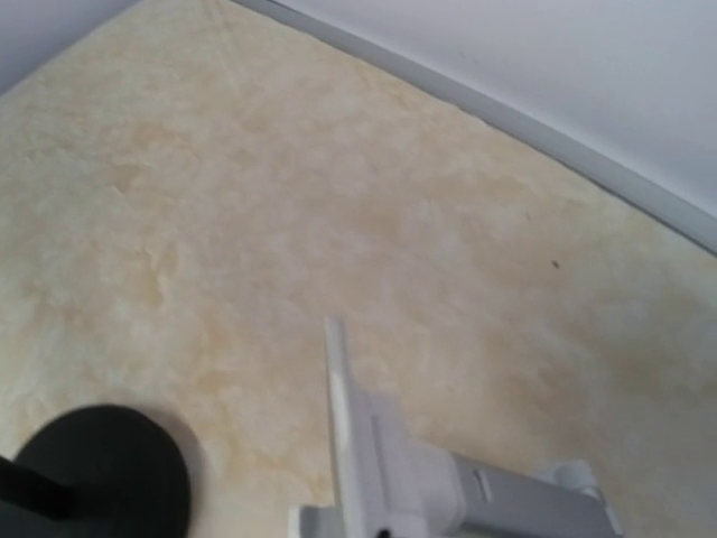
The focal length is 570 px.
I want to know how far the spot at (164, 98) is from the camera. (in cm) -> 46.7 centimetres.
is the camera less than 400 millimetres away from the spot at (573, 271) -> Yes.
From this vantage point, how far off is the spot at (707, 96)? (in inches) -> 9.2 inches.
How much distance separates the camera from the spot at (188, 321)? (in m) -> 0.309 metres.
